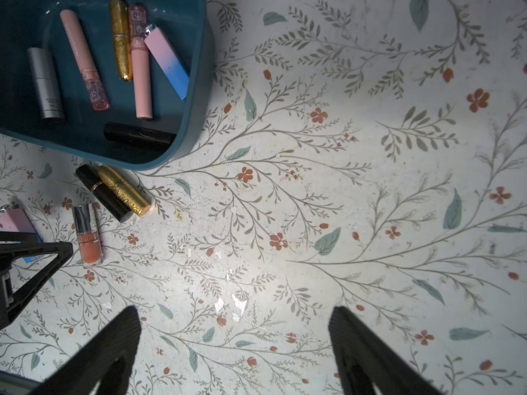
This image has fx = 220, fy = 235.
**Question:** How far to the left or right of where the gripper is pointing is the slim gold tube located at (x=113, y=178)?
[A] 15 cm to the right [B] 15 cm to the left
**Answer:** [B]

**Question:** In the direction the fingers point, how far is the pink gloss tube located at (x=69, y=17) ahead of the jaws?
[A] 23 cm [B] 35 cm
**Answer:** [A]

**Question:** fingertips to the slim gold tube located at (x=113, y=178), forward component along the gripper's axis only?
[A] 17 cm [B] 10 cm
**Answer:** [A]

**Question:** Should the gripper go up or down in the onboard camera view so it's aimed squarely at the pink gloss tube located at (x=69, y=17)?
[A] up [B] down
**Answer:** [A]

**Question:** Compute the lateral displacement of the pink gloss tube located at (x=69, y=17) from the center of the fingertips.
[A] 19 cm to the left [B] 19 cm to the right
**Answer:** [A]

